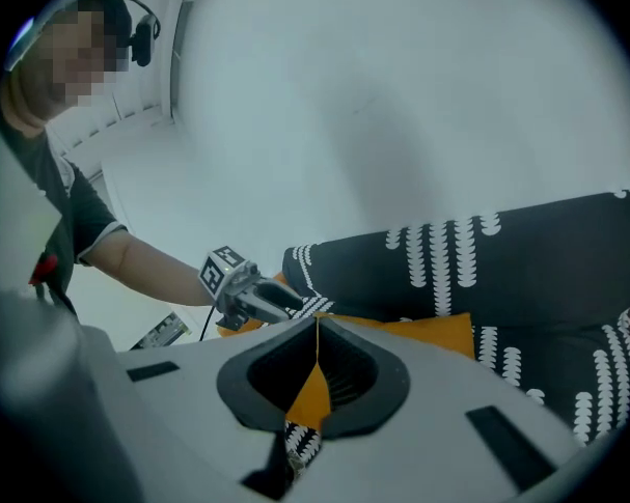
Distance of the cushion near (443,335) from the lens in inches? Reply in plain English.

Close to 10.0 inches.

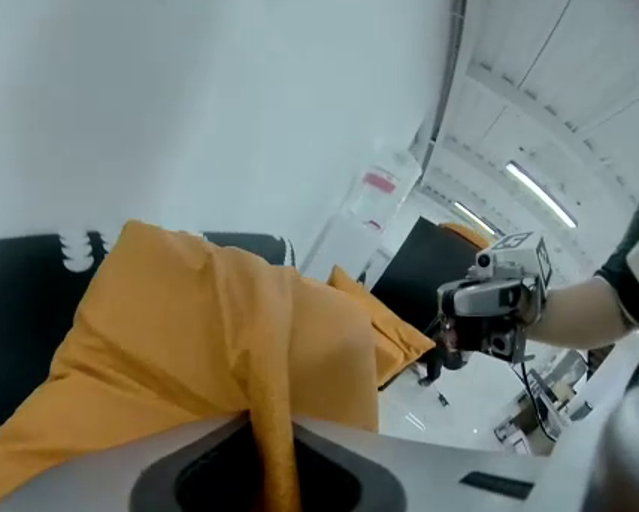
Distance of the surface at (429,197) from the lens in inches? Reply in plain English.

Close to 171.4 inches.

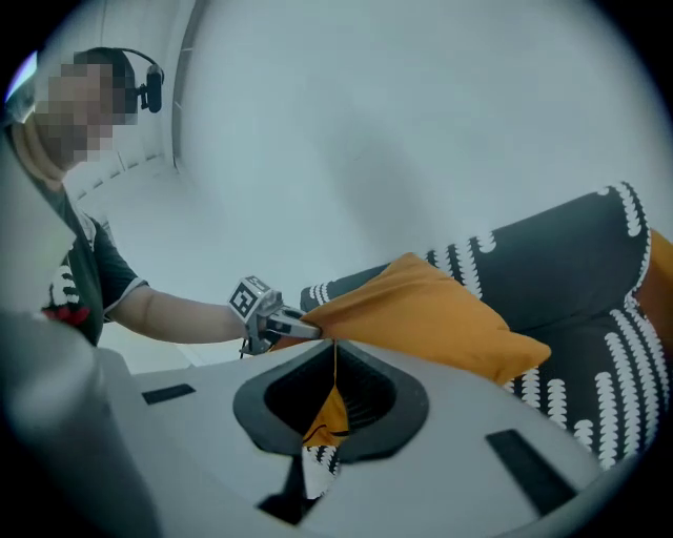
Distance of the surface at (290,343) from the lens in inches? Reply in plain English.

Close to 11.6 inches.

